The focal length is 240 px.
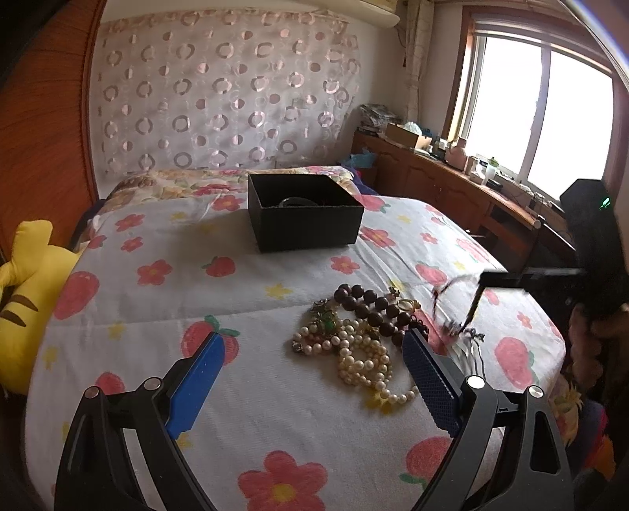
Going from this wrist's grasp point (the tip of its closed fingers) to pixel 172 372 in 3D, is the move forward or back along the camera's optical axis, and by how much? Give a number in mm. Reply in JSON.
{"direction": "back", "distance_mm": 56}

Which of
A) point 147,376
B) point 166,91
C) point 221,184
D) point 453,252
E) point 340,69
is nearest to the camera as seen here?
point 147,376

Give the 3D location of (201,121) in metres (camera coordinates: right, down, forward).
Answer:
(-0.904, -1.181, 1.533)

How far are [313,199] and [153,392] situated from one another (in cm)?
35.8

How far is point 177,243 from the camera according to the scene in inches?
10.71

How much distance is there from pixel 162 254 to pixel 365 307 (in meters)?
0.237

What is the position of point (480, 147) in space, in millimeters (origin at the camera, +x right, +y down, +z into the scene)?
(1383, -998, 1468)

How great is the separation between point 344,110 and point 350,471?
2.393m

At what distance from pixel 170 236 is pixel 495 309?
45.0 cm

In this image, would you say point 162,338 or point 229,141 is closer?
point 162,338

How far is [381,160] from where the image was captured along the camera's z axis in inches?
72.95

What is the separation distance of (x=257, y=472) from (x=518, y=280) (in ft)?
0.804

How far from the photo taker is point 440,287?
0.913ft

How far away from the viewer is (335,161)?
86.67 inches

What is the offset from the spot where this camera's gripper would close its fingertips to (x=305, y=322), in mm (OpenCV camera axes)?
(-7, 13, 80)

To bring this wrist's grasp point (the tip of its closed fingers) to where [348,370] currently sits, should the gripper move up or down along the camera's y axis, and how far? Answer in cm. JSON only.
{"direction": "down", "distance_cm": 4.4}

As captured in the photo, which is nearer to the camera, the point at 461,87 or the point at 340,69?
the point at 461,87

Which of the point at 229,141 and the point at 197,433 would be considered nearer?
the point at 197,433

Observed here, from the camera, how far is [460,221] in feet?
4.246

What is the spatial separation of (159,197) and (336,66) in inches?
72.32

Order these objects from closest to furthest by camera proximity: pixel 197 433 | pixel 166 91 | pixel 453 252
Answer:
pixel 197 433 < pixel 453 252 < pixel 166 91

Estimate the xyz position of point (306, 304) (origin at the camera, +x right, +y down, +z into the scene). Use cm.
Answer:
(-0.7, 3.5, 22.7)

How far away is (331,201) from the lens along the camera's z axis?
35.5cm

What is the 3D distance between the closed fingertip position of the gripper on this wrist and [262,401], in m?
0.070

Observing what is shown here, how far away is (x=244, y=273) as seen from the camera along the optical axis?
248 millimetres

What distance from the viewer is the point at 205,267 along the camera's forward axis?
24.6 cm

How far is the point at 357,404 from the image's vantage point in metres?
0.155
